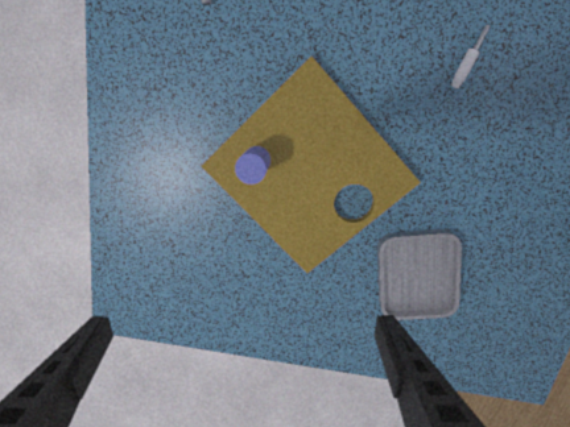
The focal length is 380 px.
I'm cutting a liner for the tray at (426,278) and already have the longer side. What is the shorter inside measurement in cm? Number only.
6
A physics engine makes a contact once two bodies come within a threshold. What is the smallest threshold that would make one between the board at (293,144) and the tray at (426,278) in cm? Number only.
2
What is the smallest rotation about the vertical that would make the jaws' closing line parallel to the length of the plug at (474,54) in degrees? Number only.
67
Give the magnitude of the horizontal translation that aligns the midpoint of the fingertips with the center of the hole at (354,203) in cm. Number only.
6
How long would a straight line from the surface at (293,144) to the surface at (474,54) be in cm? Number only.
14
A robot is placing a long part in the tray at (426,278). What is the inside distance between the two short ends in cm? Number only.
7
